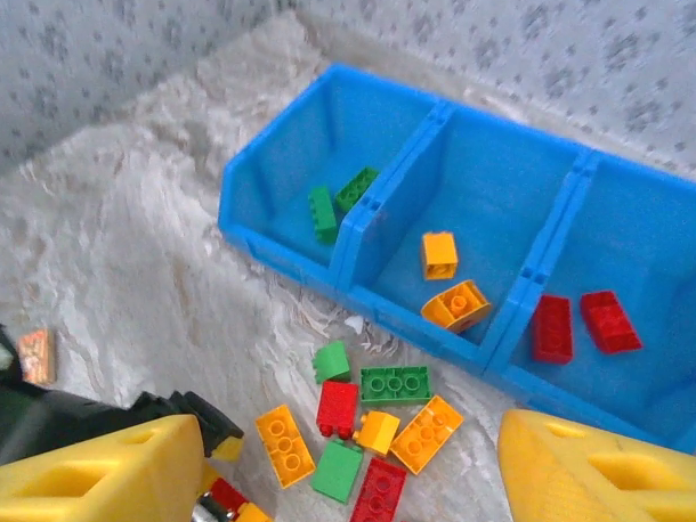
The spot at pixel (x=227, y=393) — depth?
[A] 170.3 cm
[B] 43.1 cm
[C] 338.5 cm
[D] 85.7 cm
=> [B] 43.1 cm
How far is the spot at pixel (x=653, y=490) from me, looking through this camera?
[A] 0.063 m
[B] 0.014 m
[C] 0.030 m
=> [A] 0.063 m
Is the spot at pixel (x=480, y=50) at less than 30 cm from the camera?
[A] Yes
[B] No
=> [B] No
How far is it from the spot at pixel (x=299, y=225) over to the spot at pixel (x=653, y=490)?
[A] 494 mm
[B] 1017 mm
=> [A] 494 mm
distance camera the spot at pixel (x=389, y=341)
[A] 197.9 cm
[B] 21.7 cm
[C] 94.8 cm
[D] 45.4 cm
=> [D] 45.4 cm
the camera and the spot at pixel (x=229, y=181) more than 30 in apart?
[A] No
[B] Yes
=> [A] No
